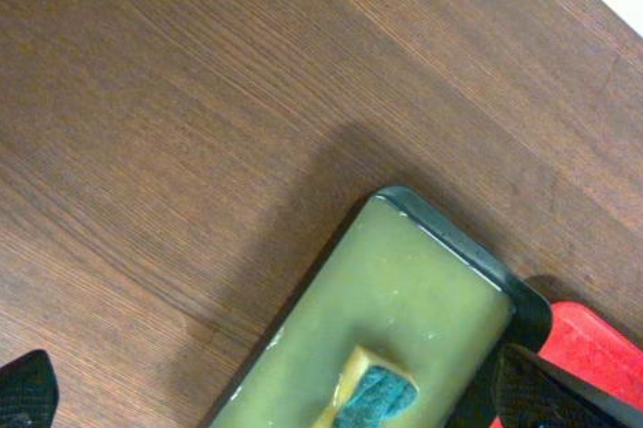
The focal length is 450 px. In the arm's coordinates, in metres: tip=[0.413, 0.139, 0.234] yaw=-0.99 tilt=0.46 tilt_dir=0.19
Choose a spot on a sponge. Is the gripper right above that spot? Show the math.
Sponge: pixel (376, 391)
Where the gripper would land: (217, 250)
Error right in the picture ~ 0.117 m
Error up in the picture ~ -0.104 m
Picture right, in the arm's axes = (cos(yaw), sin(yaw)) = (cos(-0.99), sin(-0.99)) = (0.549, -0.836)
Picture up, in the arm's axes = (-sin(yaw), cos(yaw)) = (0.836, 0.549)
Move = error right * picture right + error up * picture up = 0.117 * (0.549, -0.836) + (-0.104) * (0.836, 0.549) = (-0.023, -0.155) m
Target = tip + move = (0.413, 0.139) + (-0.023, -0.155) = (0.390, -0.016) m
Distance to move = sqrt((-0.023)**2 + (-0.155)**2) = 0.157 m
Lined up (within 0.02 m)? 0.157 >= 0.02, so no
